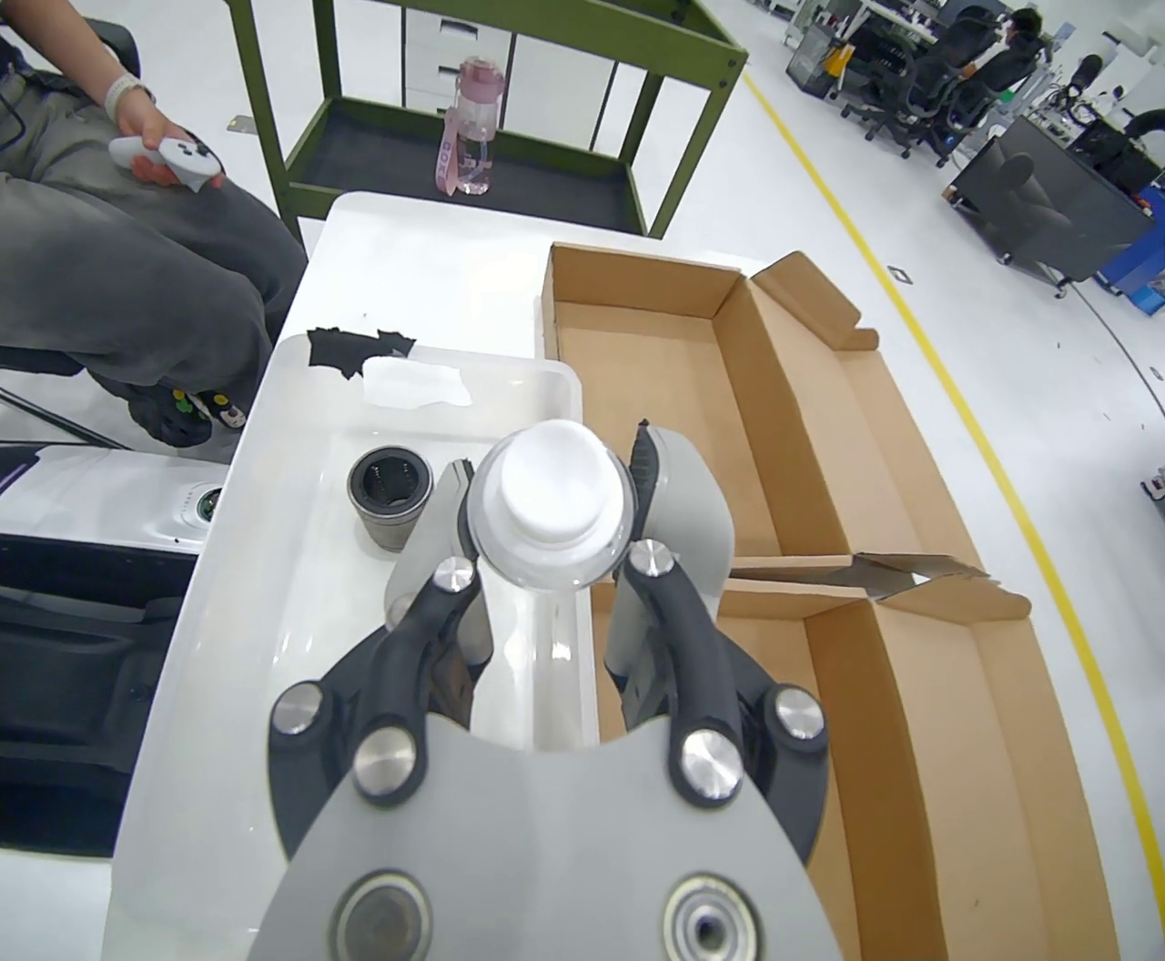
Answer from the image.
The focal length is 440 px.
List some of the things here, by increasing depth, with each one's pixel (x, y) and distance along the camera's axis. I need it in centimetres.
- brown cardboard box: [957, 825]; 25.1 cm
- white plastic tray: [288, 579]; 29.4 cm
- pink water bottle: [464, 163]; 83.2 cm
- green metal cart: [349, 145]; 84.3 cm
- black office chair: [902, 103]; 287.0 cm

